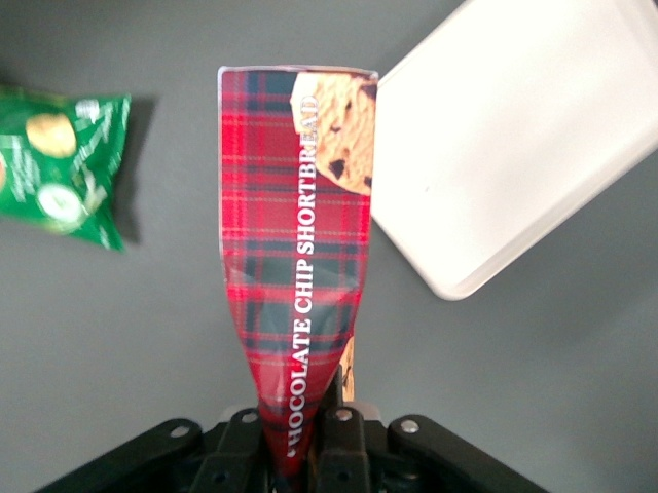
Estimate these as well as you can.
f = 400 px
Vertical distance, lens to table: 469 millimeters
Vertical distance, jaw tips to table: 320 millimeters
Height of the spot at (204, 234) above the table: 0 millimeters
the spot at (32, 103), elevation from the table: 16 millimeters
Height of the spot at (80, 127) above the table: 44 millimeters
